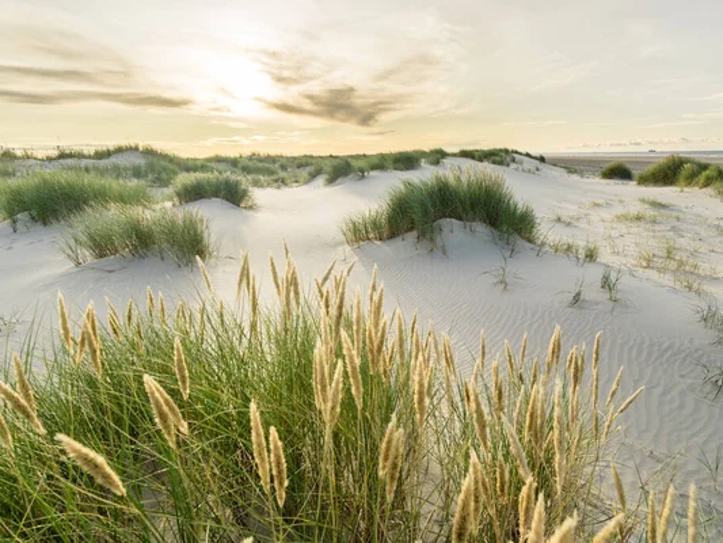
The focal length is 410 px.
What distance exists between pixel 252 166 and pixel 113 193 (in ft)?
57.5

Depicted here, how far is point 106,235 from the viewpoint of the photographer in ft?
18.5

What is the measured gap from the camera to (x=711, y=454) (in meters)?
2.37

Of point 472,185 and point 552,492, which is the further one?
point 472,185

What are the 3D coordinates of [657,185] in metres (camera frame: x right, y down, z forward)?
(13.02, -3.79, 17.87)

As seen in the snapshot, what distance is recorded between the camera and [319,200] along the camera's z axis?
501 inches

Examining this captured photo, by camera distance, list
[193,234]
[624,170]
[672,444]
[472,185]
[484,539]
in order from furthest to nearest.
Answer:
1. [624,170]
2. [472,185]
3. [193,234]
4. [672,444]
5. [484,539]

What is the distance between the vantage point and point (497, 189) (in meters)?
6.72

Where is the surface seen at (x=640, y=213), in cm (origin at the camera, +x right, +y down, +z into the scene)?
(698, -144, 1015)

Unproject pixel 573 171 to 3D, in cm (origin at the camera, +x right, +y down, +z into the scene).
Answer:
(1389, -655, 2673)

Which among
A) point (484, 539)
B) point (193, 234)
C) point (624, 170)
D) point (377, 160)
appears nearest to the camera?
point (484, 539)

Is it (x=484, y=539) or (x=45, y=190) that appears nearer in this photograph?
(x=484, y=539)

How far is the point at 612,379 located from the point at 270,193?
1391cm

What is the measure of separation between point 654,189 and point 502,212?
1410 centimetres

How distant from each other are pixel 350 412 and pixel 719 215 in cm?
1298

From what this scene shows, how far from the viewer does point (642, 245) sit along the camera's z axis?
24.6 ft

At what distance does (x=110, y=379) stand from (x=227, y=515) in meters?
0.91

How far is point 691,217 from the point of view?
994 cm

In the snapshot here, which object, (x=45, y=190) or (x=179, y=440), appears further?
(x=45, y=190)

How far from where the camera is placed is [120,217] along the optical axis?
5908mm

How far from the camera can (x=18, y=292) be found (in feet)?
15.9

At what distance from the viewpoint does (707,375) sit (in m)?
2.96

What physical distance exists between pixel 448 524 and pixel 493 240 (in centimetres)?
521
